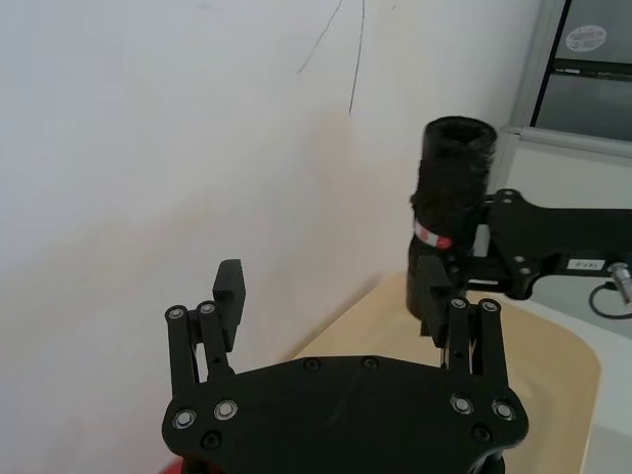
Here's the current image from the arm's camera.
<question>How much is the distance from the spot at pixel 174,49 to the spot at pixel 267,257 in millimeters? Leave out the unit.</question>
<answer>172</answer>
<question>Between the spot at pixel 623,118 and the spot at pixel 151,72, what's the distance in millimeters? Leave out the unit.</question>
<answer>1015</answer>
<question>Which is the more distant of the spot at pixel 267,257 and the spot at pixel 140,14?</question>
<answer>spot at pixel 267,257</answer>
